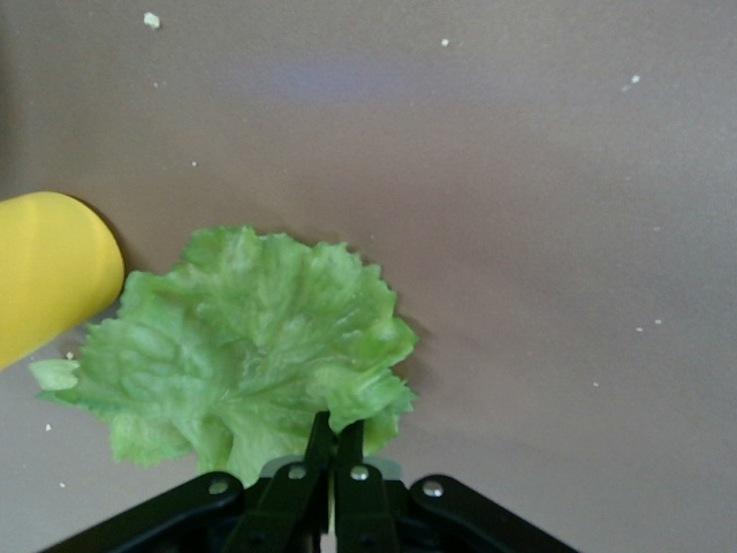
### How far off is pixel (599, 138) from whoever took this picture? No need to be exact. Spell it out.
eleven centimetres

### Pick the farther one: pixel (323, 408) or pixel (644, 92).
pixel (323, 408)

### Which lies at the greater depth: pixel (463, 520) or pixel (90, 432)?
pixel (90, 432)

### how far away is pixel (440, 255) from the camera in this shot
No need to be exact. Spell it out.
thirteen centimetres

